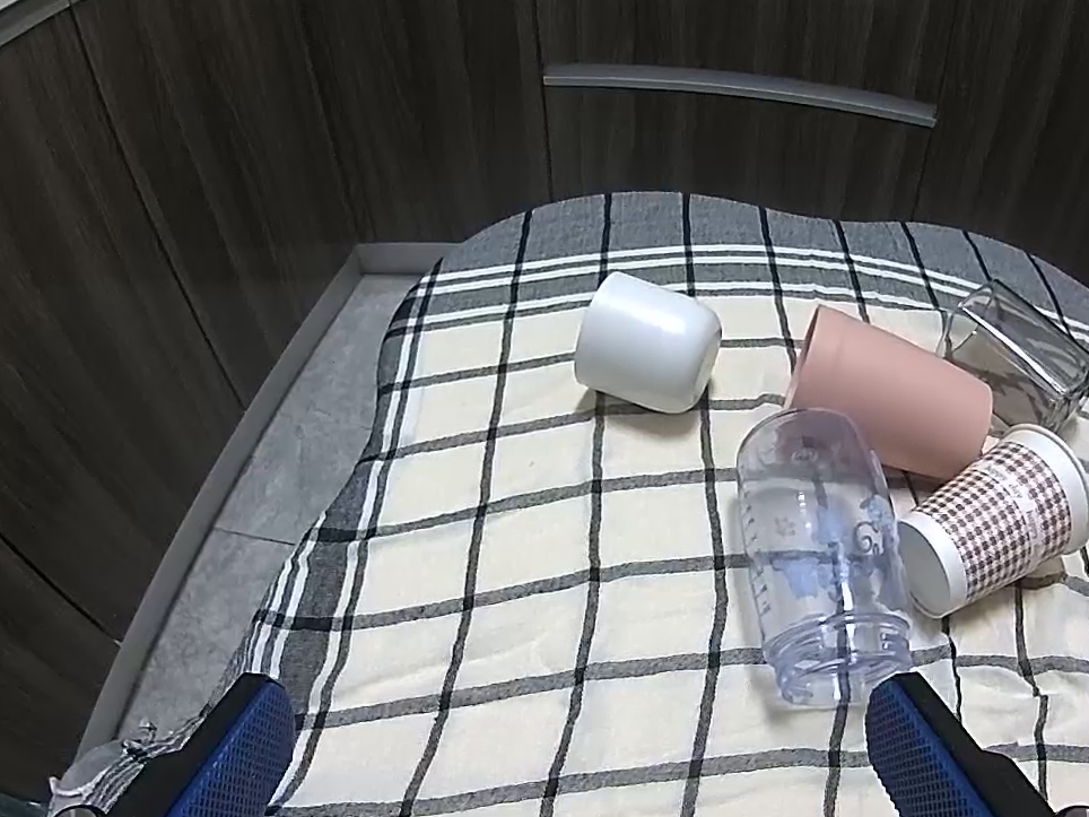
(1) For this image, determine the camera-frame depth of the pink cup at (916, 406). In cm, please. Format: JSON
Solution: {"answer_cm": 32}
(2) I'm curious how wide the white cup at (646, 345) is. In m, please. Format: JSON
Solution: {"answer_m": 0.07}
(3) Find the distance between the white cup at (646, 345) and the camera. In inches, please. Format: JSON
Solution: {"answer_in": 14}
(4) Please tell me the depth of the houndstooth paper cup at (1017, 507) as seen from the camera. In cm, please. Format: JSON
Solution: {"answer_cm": 27}
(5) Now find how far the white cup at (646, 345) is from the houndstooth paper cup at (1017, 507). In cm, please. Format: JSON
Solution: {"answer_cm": 20}
